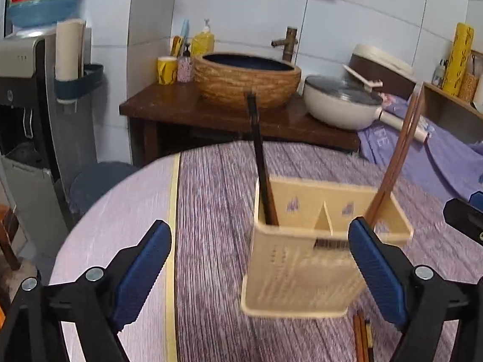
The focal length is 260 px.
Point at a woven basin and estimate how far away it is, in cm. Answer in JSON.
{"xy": [248, 77], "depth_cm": 74.3}
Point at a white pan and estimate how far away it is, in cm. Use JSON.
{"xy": [341, 103], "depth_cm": 75.2}
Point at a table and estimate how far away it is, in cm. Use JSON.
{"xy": [218, 204], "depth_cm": 42.4}
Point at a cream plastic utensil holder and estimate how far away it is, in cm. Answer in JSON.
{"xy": [299, 259], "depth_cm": 20.1}
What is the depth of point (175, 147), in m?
0.984
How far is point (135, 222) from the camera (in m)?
0.347
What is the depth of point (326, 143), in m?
0.792
